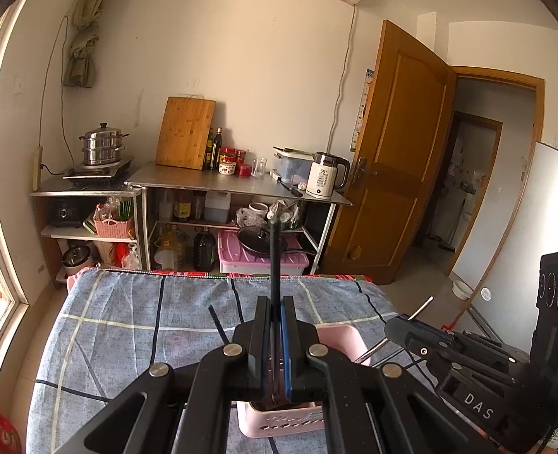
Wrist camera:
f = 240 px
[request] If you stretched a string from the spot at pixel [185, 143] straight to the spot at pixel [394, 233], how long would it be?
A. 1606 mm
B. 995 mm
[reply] A
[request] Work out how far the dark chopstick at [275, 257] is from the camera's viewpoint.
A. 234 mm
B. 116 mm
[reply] B
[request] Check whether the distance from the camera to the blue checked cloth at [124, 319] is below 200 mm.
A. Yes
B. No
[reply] B
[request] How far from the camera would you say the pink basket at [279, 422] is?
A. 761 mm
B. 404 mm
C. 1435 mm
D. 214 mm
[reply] D
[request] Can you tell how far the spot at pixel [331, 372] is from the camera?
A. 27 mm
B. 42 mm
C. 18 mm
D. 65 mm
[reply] D
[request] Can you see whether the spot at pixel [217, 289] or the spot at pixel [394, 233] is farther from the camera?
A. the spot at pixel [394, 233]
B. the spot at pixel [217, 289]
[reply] A
